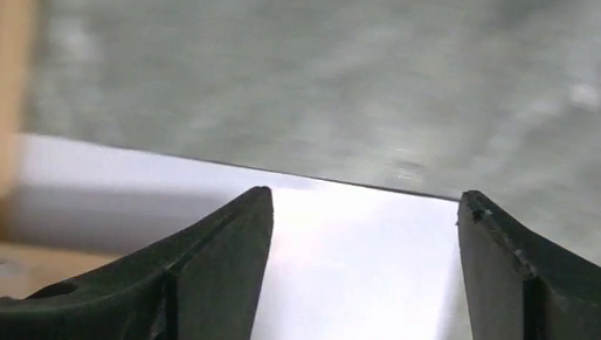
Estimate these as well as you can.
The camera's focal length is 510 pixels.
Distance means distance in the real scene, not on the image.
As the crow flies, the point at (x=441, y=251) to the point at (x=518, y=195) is 1.8 inches.
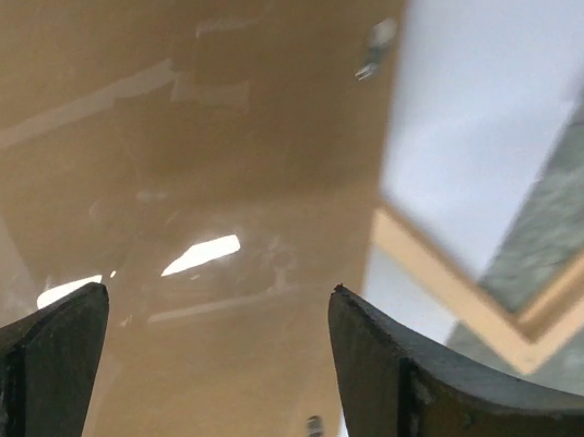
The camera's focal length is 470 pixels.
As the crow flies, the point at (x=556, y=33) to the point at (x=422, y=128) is 3.0 inches.
